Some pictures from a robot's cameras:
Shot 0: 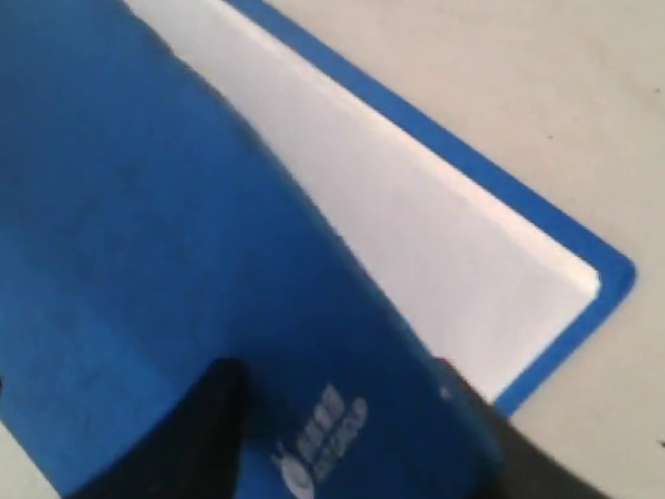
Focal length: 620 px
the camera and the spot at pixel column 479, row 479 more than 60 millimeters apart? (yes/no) yes
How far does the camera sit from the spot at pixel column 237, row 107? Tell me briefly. Roughly 168 millimeters from the viewpoint.
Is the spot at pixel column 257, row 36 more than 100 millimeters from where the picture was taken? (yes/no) yes
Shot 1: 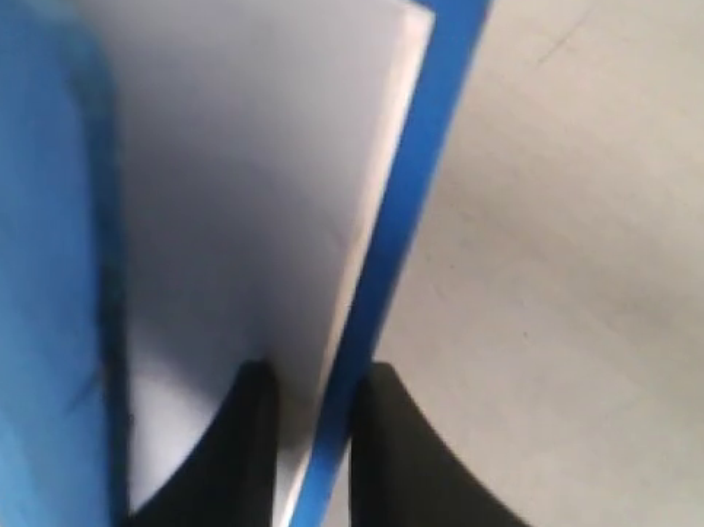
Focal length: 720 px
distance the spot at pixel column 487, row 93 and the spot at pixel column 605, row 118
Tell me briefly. Straight line: 32 millimeters.
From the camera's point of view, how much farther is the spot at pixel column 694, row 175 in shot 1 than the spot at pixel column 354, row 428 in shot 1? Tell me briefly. 21 millimeters more distance.
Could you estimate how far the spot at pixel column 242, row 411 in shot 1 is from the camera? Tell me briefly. I'd estimate 99 millimeters.
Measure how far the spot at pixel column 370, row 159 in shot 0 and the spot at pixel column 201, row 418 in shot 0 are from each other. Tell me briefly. I get 80 millimeters.
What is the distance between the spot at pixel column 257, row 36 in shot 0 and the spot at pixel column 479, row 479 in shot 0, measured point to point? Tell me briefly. Best guess: 124 millimeters.
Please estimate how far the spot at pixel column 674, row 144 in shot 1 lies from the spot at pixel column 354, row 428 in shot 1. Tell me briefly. The distance is about 76 millimeters.
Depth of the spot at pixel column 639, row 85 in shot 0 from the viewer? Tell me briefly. Close to 121 millimeters.
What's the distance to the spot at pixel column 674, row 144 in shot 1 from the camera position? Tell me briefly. Around 130 millimeters.
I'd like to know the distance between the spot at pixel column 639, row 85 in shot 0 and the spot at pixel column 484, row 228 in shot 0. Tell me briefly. 42 millimeters or so.
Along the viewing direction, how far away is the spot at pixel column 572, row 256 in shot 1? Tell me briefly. 141 millimeters.
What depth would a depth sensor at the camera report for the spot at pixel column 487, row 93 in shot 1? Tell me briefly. The spot at pixel column 487, row 93 in shot 1 sits about 164 millimeters away.
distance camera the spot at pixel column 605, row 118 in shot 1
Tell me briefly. Roughly 141 millimeters.
